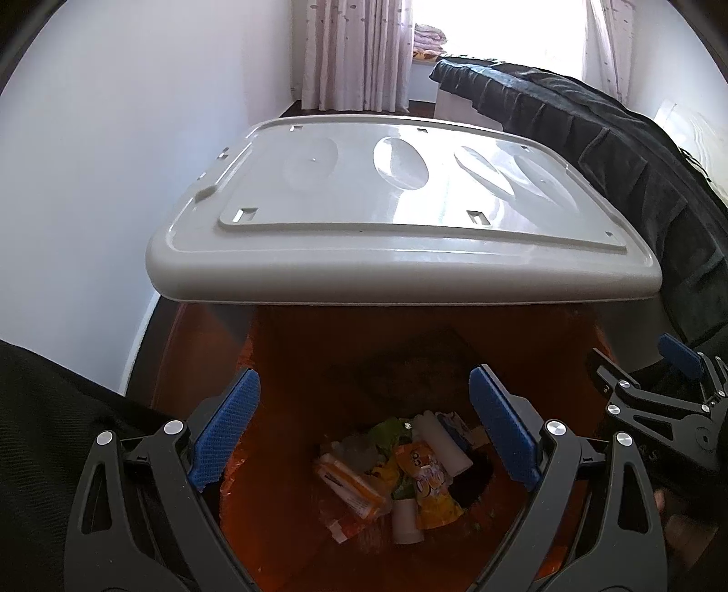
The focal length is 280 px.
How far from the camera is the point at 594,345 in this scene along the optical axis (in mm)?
219

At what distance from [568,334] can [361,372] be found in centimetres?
23.9

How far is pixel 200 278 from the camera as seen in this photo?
0.593 feet

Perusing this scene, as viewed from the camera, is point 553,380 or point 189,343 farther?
point 189,343

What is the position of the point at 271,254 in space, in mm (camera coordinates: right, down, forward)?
(-69, -31, 193)

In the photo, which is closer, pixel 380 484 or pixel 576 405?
pixel 576 405

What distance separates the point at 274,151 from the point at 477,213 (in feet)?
0.93

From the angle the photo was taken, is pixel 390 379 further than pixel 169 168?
No

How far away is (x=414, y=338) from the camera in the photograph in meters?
0.25

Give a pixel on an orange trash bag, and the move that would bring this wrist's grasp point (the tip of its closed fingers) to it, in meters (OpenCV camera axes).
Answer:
(282, 387), offset (-0.079, 0.050, 0.113)

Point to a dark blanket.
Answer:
(637, 159)

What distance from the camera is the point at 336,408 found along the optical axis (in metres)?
0.36

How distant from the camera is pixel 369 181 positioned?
0.28 metres

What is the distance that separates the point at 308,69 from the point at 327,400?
6.775 ft

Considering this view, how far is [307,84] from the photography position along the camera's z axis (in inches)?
59.95

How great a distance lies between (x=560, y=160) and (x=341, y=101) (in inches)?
68.90

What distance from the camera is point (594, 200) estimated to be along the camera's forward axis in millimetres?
328

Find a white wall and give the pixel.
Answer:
(113, 159)

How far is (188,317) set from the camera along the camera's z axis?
1.888ft

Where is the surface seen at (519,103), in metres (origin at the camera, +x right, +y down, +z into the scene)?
(0.417, -0.532, 0.545)
